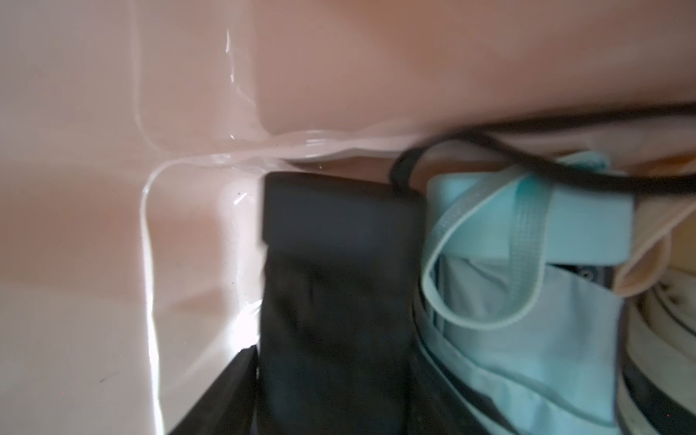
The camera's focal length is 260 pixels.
Point x=242, y=370 and point x=219, y=244: distance? In inches, please. Roughly is fine. Tell me briefly.

The straight-line distance between point x=242, y=370 and point x=219, y=244 is 3 inches.

Please identify which of point x=433, y=349 and point x=204, y=342 is nearest the camera. Tell me briefly.

For point x=433, y=349 versus point x=204, y=342, closer to the camera is point x=433, y=349.

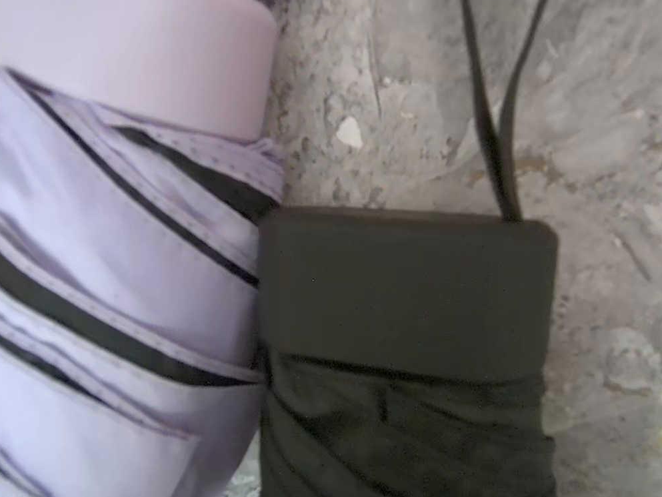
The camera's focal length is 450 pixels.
Point x=115, y=184 and point x=248, y=149: distance? In inches, please. Roughly is fine. Tell me briefly.

The straight-line distance between point x=115, y=184 and point x=248, y=149 is 1 inch.

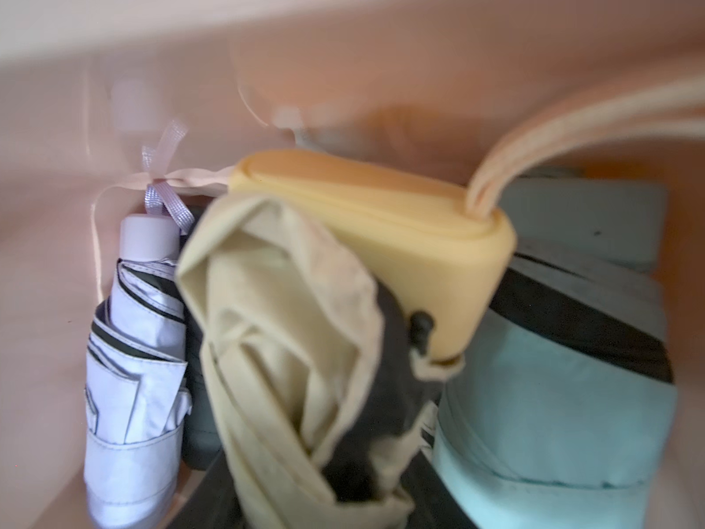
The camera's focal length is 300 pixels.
Point x=636, y=207 and point x=161, y=290: distance? In inches, please. Roughly is fine. Tell me briefly.

The straight-line distance between point x=636, y=207 and point x=161, y=290 is 7 inches.

